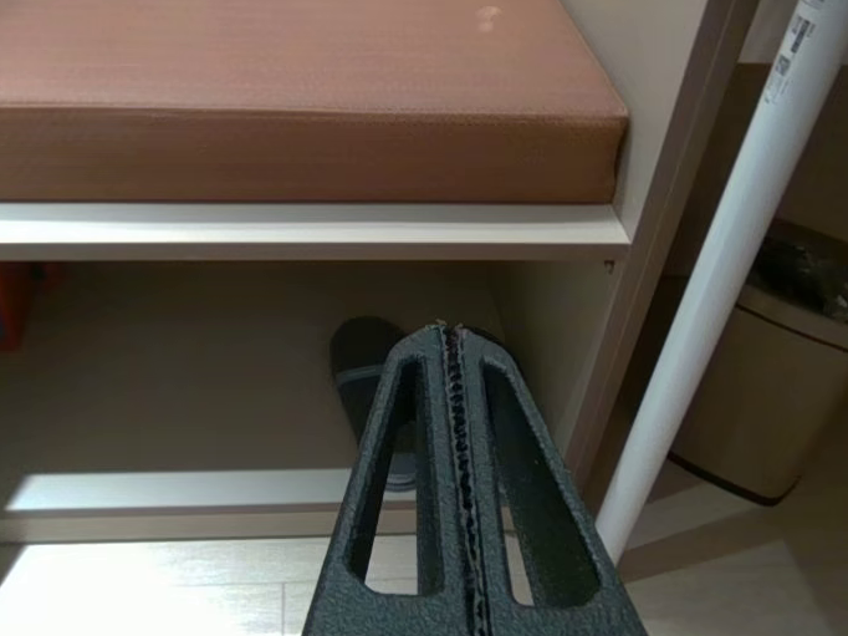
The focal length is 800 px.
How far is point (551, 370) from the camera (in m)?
0.906
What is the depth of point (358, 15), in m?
0.751
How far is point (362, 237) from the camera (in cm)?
67.0
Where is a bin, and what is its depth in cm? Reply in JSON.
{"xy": [821, 299], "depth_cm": 83.6}
